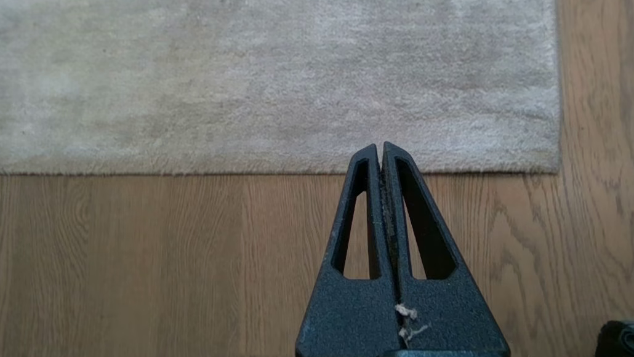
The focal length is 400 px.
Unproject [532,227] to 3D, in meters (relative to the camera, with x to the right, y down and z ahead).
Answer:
(0.325, 0.074, 0.576)

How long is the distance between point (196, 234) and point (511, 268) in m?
0.49

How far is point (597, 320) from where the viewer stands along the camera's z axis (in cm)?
54.8

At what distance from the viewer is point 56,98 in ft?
2.31

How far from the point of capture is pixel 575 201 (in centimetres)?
57.1

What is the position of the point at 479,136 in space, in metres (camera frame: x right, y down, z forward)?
(0.248, -0.064, 0.590)

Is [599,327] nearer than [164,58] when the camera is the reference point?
Yes

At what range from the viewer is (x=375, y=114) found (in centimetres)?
62.2

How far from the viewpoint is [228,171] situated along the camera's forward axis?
65.1 cm

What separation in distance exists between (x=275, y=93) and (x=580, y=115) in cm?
47.9

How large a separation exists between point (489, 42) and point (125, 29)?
23.90 inches

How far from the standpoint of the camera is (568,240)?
567 mm

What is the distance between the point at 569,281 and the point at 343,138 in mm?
400

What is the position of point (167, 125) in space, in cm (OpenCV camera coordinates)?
(-24.3, -8.6, 67.1)

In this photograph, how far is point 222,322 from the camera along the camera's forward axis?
24.90 inches

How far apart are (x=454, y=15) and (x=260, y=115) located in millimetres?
350

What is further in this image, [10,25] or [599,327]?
[10,25]

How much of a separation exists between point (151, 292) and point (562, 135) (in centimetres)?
69.1

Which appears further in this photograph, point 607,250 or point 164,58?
point 164,58

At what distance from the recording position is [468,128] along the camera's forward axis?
59.6 cm

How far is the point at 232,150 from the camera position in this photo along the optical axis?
0.65 metres
